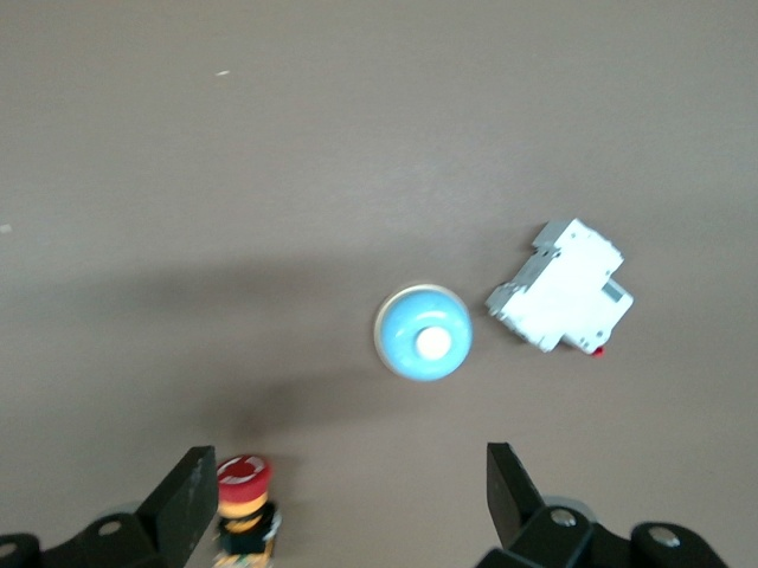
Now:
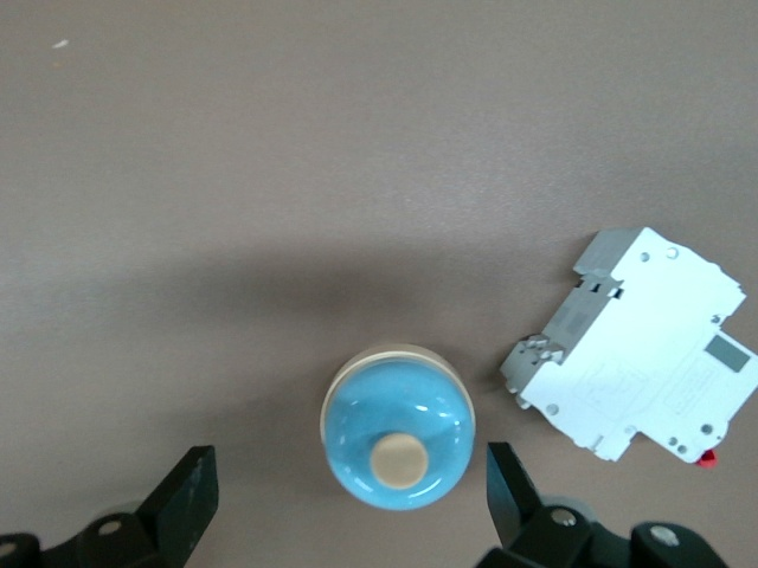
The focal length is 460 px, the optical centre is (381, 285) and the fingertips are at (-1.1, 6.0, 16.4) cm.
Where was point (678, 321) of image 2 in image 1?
[588, 272]
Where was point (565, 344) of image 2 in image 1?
[526, 283]
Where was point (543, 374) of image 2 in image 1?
[513, 299]
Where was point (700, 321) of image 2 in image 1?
[599, 273]
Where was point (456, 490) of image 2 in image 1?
[463, 368]
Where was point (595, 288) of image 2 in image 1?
[545, 253]
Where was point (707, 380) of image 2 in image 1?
[601, 306]
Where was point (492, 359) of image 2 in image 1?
[481, 295]
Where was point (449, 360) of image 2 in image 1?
[456, 293]
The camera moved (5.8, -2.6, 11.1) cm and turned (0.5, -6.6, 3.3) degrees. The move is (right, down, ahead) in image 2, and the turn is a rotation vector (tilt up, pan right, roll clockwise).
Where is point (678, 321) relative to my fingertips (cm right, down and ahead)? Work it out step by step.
In image 1: (588, 272)
Lens distortion: small
Without the rotation = (588, 272) rotated by (-0.5, 6.6, -3.3) degrees = (654, 261)
Shift in y = 261 - 321 = -60 px
Pixels from centre = 261 - 285 = -24 px
Depth = (focal length * move down - pixels from centre * move ahead) / shift = (460 * (-2.6) - (-24) * 11.1) / (-60) = (-1196 - (-266.4)) / (-60) = -929.6 / (-60) = 15.5 cm
Right of the camera = (x - centre x) * depth / focal length = (678 - 381) * 15.5 / 460 = 10.0 cm
Down from the camera = (y - centre y) * depth / focal length = (321 - 285) * 15.5 / 460 = 1.2 cm
Offset = (right, down, depth) - fingertips = (10.0, 1.2, 15.5) - (-1.1, 6.0, 16.4) = (11.1, -4.8, -0.9) cm
If I closed now, would that point be between the fingertips? no
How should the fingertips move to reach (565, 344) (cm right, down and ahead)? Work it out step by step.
In image 1: (526, 283)
Lens distortion: small
Without the rotation = (526, 283) rotated by (-0.5, 6.6, -3.3) degrees = (586, 277)
Shift in y = 277 - 344 = -67 px
Pixels from centre = 277 - 285 = -8 px
Depth = (focal length * move down - pixels from centre * move ahead) / shift = (460 * (-2.6) - (-8) * 11.1) / (-67) = (-1196 - (-88.8)) / (-67) = -1107.2 / (-67) = 16.5 cm
Right of the camera = (x - centre x) * depth / focal length = (565 - 381) * 16.5 / 460 = 6.6 cm
Down from the camera = (y - centre y) * depth / focal length = (344 - 285) * 16.5 / 460 = 2.1 cm
Offset = (right, down, depth) - fingertips = (6.6, 2.1, 16.5) - (-1.1, 6.0, 16.4) = (7.7, -3.9, 0.1) cm
If I closed now, would that point be between the fingertips? no
